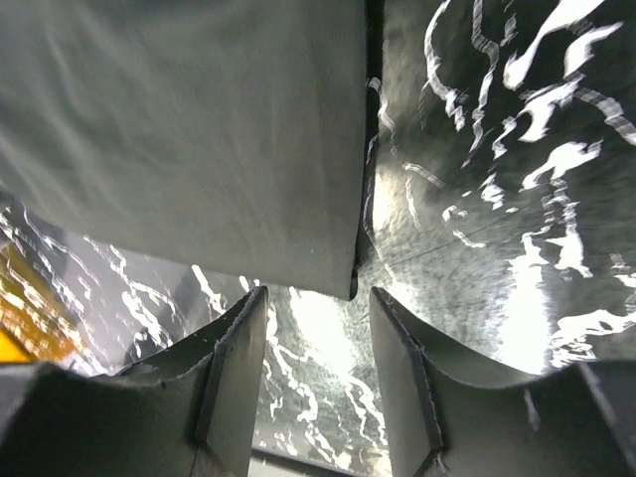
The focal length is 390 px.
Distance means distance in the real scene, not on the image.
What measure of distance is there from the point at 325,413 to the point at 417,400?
0.250m

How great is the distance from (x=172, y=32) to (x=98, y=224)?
0.440 ft

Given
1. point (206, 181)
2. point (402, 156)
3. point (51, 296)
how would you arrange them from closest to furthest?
point (402, 156) < point (206, 181) < point (51, 296)

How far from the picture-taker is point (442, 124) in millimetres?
140

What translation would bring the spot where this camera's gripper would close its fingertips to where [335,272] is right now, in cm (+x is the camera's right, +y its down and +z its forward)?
(0.9, -0.4, 5.4)

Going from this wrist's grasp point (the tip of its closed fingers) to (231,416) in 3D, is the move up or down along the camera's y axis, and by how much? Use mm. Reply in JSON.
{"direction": "down", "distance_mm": 21}

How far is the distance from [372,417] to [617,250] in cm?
20.0

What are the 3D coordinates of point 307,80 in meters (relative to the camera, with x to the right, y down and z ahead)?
(-0.006, -0.062, 0.148)

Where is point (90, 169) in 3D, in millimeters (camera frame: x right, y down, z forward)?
(-133, -42, 222)

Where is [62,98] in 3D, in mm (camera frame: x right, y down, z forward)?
(-139, -77, 206)

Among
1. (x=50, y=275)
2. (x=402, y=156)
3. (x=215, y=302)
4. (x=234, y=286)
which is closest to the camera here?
(x=402, y=156)

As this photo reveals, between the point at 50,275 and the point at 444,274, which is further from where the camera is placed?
the point at 50,275

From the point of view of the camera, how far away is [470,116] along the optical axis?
0.134m

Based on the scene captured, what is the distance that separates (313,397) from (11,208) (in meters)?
0.279

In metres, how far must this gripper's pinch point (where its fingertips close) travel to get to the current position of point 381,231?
0.048

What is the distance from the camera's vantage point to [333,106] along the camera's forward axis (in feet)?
0.490

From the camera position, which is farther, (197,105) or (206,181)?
(206,181)

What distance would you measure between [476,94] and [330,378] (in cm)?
20.6

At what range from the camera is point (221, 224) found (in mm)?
213

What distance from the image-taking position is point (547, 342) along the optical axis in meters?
0.180

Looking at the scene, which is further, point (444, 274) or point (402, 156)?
point (444, 274)

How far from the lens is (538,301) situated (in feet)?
0.553

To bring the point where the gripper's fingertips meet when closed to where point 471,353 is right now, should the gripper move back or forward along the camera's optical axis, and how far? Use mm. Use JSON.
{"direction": "back", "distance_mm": 65}

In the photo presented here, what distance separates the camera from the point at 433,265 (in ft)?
0.585

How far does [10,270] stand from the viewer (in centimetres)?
38.1

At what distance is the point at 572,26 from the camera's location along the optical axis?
0.359ft

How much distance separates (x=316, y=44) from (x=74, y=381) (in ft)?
0.437
